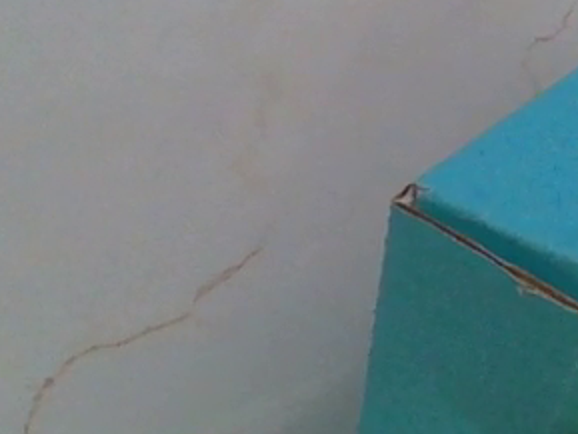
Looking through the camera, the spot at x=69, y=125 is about 0.233 m away.
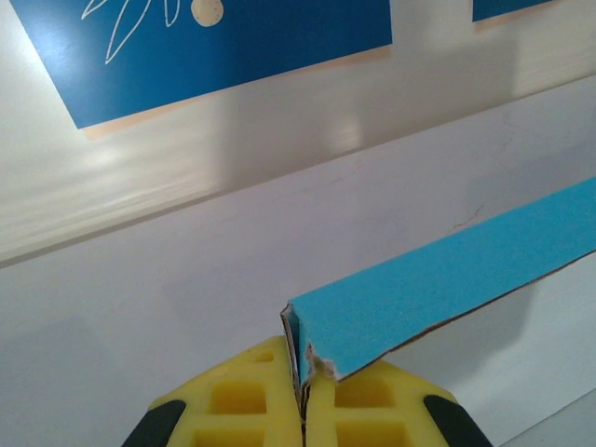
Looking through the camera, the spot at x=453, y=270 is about 0.081 m away.
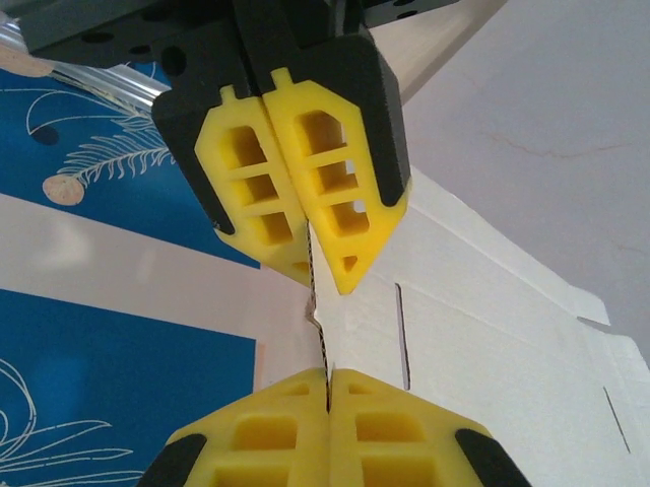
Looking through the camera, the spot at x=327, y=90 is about 0.085 m away.
